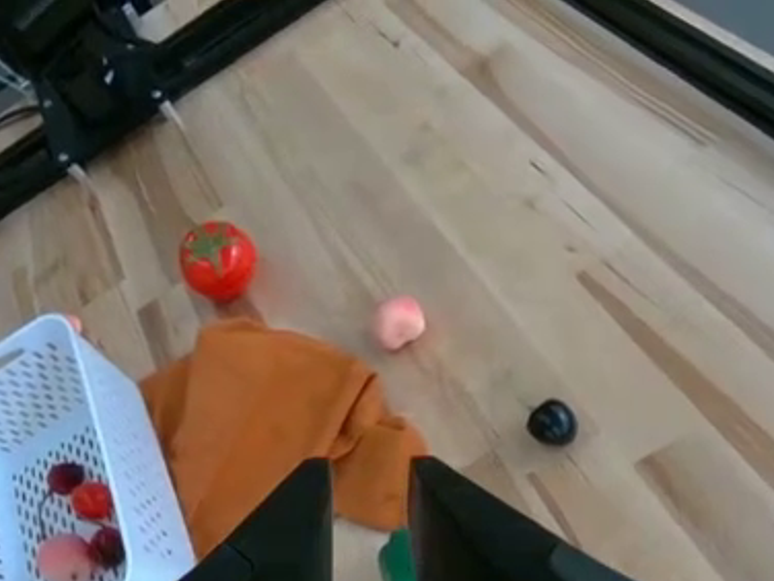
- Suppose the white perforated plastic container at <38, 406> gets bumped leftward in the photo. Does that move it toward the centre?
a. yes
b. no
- b. no
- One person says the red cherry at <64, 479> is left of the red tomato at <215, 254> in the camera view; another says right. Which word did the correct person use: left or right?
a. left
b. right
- a. left
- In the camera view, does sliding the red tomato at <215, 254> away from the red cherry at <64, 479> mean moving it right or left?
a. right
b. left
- a. right
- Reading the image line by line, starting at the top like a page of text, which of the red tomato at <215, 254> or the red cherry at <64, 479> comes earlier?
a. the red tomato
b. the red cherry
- a. the red tomato
